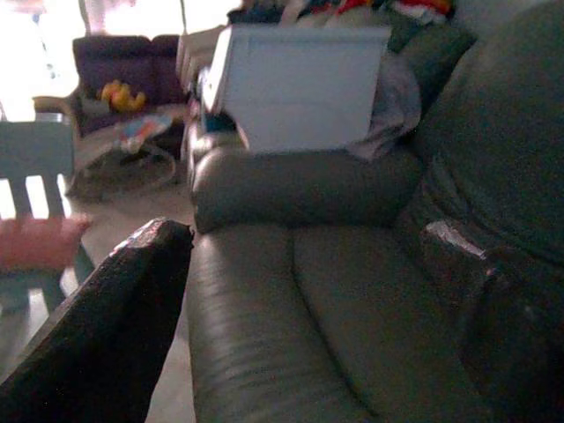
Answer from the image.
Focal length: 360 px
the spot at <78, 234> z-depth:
962 millimetres
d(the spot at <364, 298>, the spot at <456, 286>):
559 millimetres
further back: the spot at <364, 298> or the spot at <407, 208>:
The spot at <407, 208>
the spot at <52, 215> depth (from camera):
1031 millimetres
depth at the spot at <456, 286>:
85 millimetres
